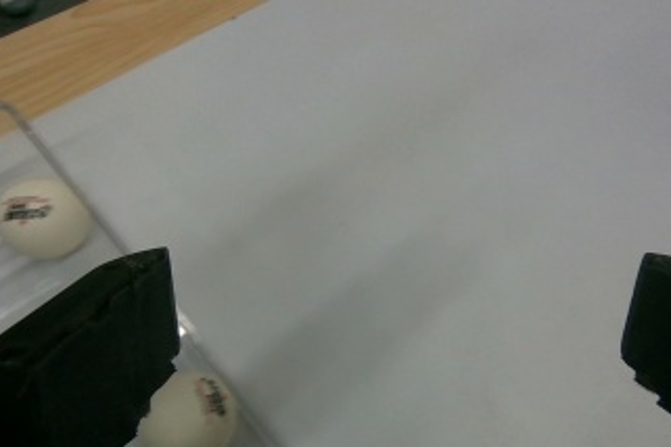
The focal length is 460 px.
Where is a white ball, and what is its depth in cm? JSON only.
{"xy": [42, 214], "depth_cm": 21.0}
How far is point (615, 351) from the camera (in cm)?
25.5
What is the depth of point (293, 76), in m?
0.304
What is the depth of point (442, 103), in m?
0.310
